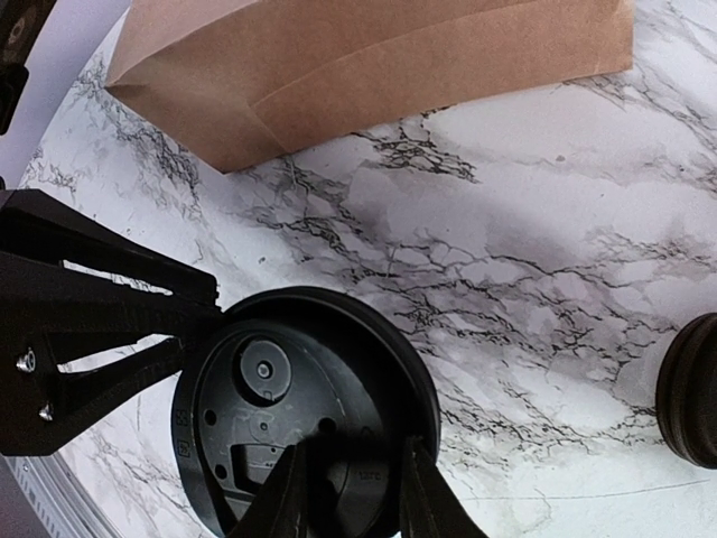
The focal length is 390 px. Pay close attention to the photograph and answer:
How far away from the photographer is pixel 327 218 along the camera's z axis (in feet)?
0.80

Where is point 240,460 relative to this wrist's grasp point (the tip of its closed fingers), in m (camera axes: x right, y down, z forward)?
(-0.033, 0.004, 0.006)

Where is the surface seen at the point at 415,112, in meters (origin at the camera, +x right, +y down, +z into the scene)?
(0.043, -0.099, 0.236)

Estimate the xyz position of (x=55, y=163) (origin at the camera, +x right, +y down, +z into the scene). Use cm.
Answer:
(-36.8, -12.8, 37.6)

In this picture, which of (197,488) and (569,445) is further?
(569,445)

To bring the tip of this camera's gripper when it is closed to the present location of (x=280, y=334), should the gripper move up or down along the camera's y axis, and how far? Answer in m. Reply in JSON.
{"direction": "up", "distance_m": 0.034}

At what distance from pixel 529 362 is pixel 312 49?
0.20 meters

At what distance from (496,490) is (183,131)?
277 millimetres

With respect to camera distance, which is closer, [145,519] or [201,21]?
[201,21]

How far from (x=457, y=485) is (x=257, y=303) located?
6.22 inches

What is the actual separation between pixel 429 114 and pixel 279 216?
0.12 meters

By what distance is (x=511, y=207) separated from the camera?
20.9 cm

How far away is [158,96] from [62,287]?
14.2 cm

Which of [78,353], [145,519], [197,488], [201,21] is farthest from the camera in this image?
[145,519]

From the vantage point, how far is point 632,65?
19.0cm

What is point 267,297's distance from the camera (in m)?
0.11

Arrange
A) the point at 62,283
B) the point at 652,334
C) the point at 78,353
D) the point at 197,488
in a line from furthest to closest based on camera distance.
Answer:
1. the point at 652,334
2. the point at 78,353
3. the point at 197,488
4. the point at 62,283

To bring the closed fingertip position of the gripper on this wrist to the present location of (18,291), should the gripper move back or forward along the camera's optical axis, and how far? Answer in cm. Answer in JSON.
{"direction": "back", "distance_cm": 2.7}

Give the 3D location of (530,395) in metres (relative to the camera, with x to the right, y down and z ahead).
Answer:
(0.098, 0.070, 0.185)

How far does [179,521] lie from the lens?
0.746 feet

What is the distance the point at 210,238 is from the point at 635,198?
0.28m

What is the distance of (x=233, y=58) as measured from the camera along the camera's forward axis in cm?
16.5

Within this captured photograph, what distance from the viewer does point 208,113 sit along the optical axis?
20.2 cm

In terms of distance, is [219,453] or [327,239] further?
[327,239]

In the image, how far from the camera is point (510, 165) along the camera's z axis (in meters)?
0.21

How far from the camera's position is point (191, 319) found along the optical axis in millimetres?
107

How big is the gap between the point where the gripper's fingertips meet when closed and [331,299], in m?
0.04
